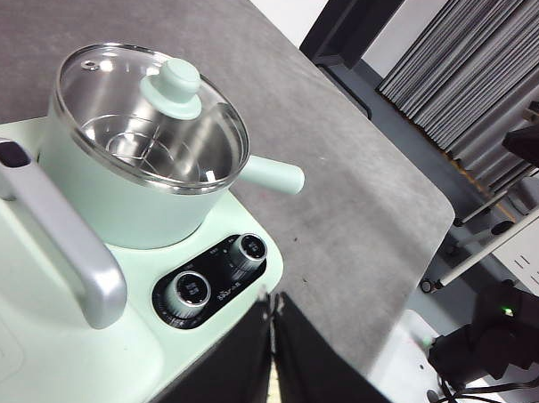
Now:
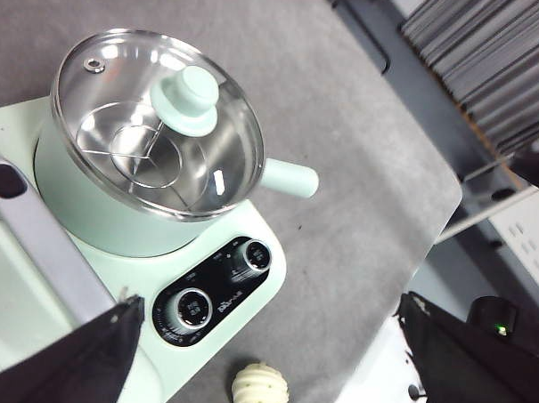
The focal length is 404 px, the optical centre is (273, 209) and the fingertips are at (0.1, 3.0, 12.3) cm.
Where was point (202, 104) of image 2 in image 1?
[185, 86]
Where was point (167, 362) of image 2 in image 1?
[169, 342]
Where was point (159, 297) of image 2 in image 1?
[158, 283]
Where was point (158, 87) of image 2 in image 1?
[146, 81]
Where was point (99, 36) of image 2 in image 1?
[95, 48]
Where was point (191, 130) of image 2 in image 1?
[178, 114]
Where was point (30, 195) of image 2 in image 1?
[34, 167]
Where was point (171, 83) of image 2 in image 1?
[157, 75]
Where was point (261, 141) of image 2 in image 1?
[245, 135]
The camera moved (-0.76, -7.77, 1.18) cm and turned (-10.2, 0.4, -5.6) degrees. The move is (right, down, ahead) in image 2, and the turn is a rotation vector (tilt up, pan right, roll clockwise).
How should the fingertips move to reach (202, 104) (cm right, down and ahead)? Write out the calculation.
In image 1: (185, 86)
Lens distortion: small
Without the rotation = (185, 86) rotated by (10.2, -0.4, 5.6) degrees = (192, -7)
Shift in y = -7 - 104 = -111 px
Pixels from centre = -7 - 209 = -216 px
Depth = (focal length * move down - pixels from centre * move ahead) / shift = (404 * (-7.77) - (-216) * 1.18) / (-111) = (-3139.08 - (-254.88)) / (-111) = -2884.2 / (-111) = 26.0 cm
Right of the camera = (x - centre x) * depth / focal length = (202 - 273) * 26.0 / 404 = -4.6 cm
Down from the camera = (y - centre y) * depth / focal length = (104 - 209) * 26.0 / 404 = -6.8 cm
From the fingertips = (right, down, depth) - fingertips = (-4.6, -6.8, 26.0) - (0.1, 3.0, 12.3) = (-4.7, -9.8, 13.7) cm
Would the fingertips close on that exact spot? no
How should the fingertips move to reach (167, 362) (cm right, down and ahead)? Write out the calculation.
In image 1: (169, 342)
Lens distortion: small
Without the rotation = (169, 342) rotated by (10.2, -0.4, 5.6) degrees = (161, 256)
Shift in y = 256 - 362 = -106 px
Pixels from centre = 256 - 209 = 47 px
Depth = (focal length * move down - pixels from centre * move ahead) / shift = (404 * (-7.77) - 47 * 1.18) / (-106) = (-3139.08 - 55.46) / (-106) = -3194.54 / (-106) = 30.1 cm
Right of the camera = (x - centre x) * depth / focal length = (167 - 273) * 30.1 / 404 = -7.9 cm
Down from the camera = (y - centre y) * depth / focal length = (362 - 209) * 30.1 / 404 = 11.4 cm
From the fingertips = (right, down, depth) - fingertips = (-7.9, 11.4, 30.1) - (0.1, 3.0, 12.3) = (-8.0, 8.4, 17.8) cm
Would the fingertips close on that exact spot? no
